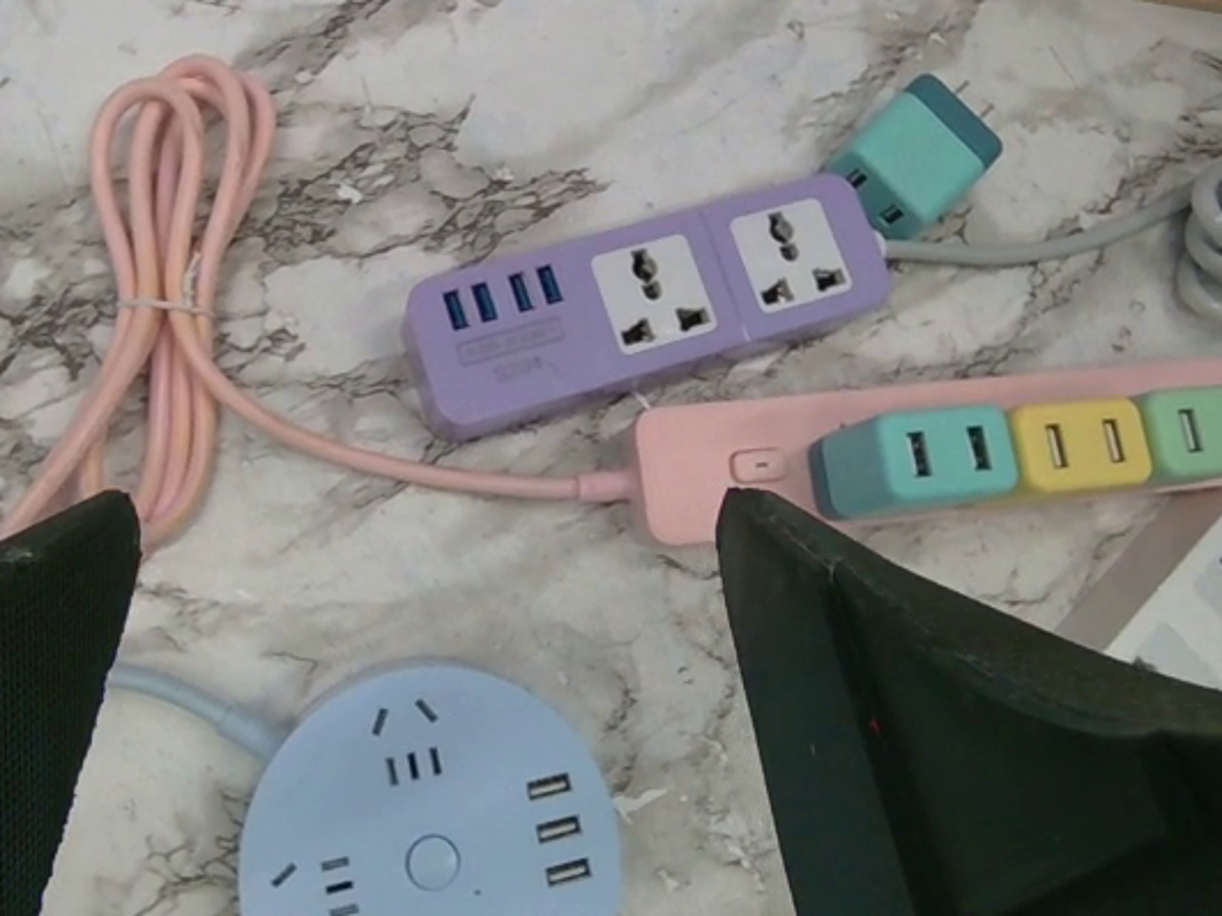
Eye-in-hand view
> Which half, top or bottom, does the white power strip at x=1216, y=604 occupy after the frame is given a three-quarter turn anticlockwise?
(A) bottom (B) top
A
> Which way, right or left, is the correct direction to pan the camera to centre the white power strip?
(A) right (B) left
A
